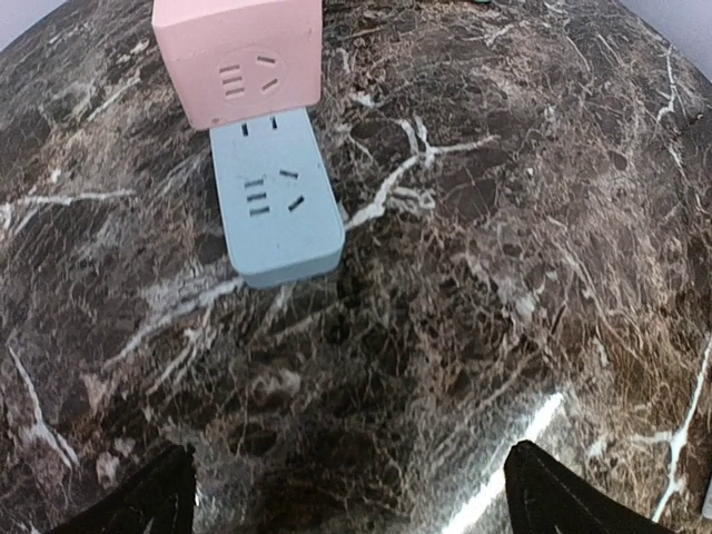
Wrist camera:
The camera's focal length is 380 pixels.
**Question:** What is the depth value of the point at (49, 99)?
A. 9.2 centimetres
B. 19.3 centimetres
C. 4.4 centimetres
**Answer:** B

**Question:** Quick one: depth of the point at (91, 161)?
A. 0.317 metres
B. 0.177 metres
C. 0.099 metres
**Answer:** B

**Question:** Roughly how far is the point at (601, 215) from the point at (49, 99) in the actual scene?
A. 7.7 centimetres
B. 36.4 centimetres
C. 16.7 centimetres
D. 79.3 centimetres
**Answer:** B

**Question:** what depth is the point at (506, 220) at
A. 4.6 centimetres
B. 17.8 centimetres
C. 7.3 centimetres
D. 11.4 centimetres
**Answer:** B

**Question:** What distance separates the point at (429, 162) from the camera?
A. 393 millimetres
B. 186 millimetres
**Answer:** B

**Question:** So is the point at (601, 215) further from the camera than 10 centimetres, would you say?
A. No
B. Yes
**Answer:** B

